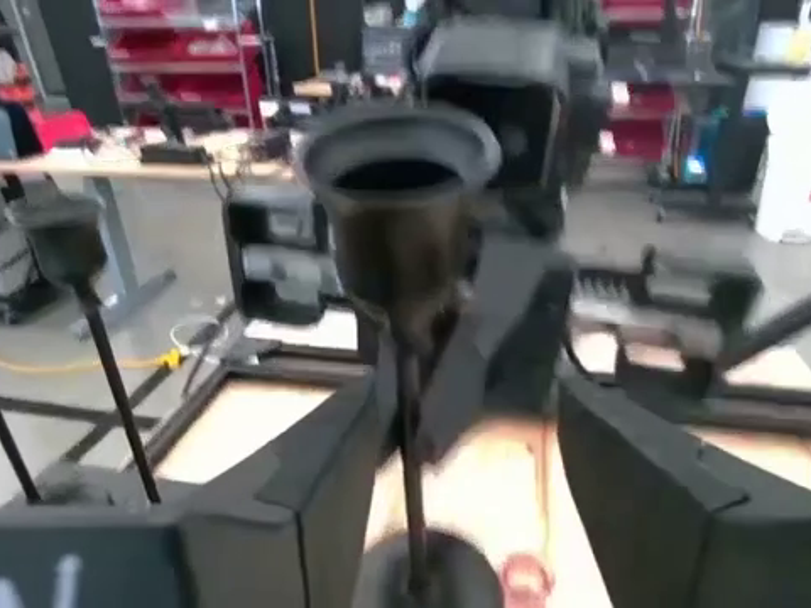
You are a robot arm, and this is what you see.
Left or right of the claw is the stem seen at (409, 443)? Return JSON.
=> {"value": "left"}
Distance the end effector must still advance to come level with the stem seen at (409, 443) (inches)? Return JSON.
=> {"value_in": 0.7}
